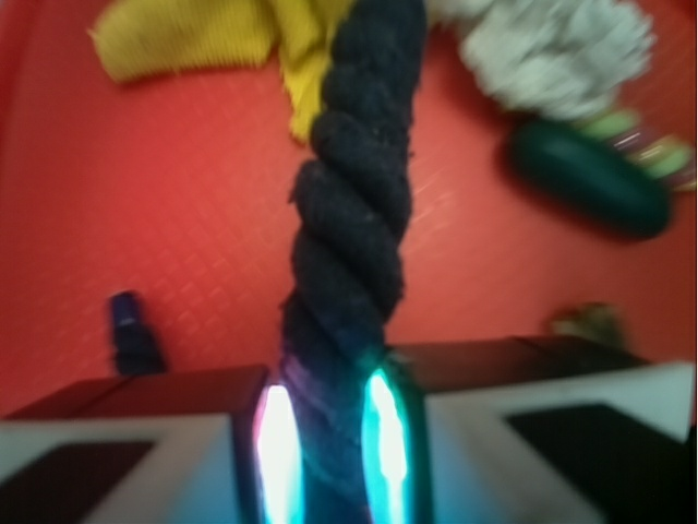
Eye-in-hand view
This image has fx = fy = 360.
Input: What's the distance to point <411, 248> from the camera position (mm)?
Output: 143mm, roughly.
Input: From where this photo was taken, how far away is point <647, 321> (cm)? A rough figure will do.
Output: Its depth is about 14cm.
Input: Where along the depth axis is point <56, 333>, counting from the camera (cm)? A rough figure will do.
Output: The depth is 15cm.
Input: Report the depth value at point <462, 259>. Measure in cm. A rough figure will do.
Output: Somewhere near 14cm.
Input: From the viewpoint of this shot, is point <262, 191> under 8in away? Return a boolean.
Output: True
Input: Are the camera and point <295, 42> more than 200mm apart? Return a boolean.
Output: False
